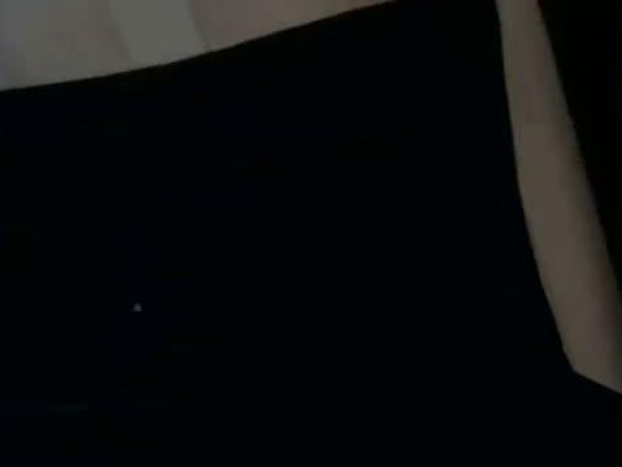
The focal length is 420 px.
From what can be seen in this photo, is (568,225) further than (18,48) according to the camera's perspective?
Yes

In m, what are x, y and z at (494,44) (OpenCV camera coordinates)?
(0.071, -0.073, 0.161)

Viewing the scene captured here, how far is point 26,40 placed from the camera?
5.01 inches

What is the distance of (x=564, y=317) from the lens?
17.7 cm

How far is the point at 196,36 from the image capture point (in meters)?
0.139

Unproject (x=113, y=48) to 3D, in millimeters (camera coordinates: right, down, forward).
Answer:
(-62, -58, 133)

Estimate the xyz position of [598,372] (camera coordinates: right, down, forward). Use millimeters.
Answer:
(128, 62, 183)

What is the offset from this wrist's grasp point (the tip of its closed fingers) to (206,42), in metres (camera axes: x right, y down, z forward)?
(-0.047, -0.082, 0.031)

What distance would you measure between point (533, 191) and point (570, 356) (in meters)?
0.074

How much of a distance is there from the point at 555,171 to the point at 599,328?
0.073 m

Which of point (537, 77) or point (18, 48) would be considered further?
point (537, 77)

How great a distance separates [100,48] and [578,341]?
0.216 meters

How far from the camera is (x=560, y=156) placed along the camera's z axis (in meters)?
0.174

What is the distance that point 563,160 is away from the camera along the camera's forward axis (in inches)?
6.88

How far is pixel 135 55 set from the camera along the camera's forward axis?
13.4cm

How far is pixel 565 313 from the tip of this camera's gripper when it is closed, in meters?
0.120

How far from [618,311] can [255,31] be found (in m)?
0.193

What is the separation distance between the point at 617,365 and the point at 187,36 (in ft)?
0.729

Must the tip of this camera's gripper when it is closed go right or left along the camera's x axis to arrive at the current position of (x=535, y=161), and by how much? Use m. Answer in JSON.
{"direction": "right", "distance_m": 0.080}

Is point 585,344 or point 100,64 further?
point 585,344

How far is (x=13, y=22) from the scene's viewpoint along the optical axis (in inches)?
4.97

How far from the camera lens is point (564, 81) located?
6.80 inches

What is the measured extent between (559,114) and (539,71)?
20 mm

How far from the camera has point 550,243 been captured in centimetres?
17.4
